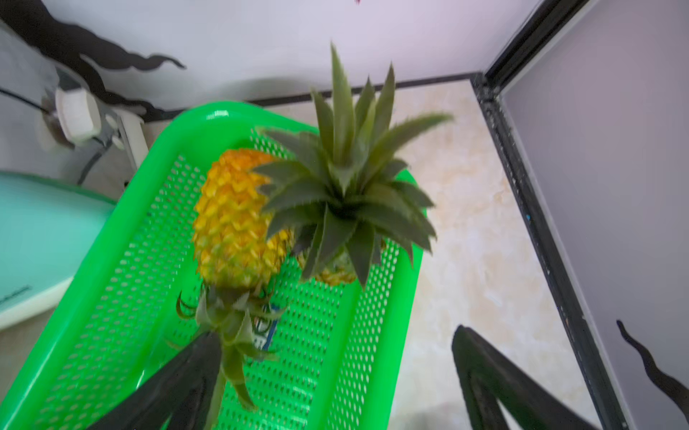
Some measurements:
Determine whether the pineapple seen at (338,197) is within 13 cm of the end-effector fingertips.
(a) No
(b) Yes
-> b
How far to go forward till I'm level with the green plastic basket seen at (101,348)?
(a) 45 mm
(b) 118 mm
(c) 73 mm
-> c
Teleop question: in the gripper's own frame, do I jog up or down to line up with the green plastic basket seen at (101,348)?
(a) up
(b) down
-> b
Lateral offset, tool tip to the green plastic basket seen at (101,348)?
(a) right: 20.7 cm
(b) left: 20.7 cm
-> b
